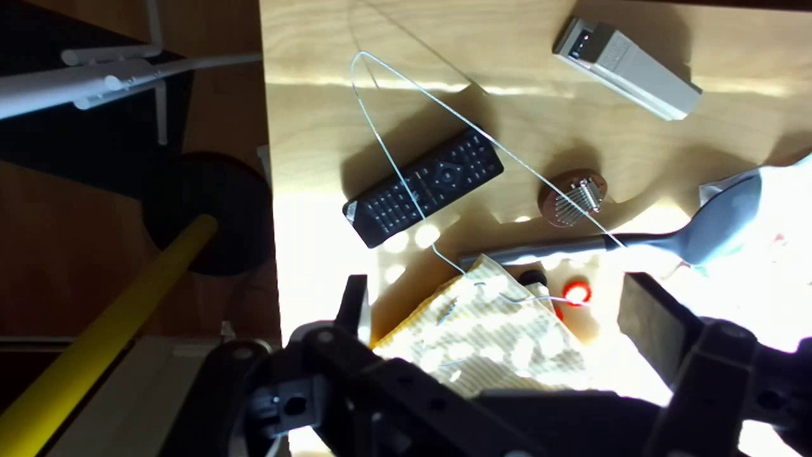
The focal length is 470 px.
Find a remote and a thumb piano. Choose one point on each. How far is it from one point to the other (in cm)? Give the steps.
Remote: at (438, 183), depth ≈ 45.7 cm
Thumb piano: at (562, 209), depth ≈ 47.4 cm
Offset in the image plane ≈ 13.0 cm
Depth offset = 47.4 - 45.7 = 1.7 cm
Straight-line distance = √(offset in the image plane² + depth offset²) = √(13.0² + 1.7²) = 13.1 cm
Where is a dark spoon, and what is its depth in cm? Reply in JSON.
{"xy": [703, 231], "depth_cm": 46.5}
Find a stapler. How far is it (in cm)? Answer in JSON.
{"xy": [634, 69], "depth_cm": 39.0}
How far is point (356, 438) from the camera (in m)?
0.099
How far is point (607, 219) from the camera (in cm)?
50.5
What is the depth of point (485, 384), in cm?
55.3
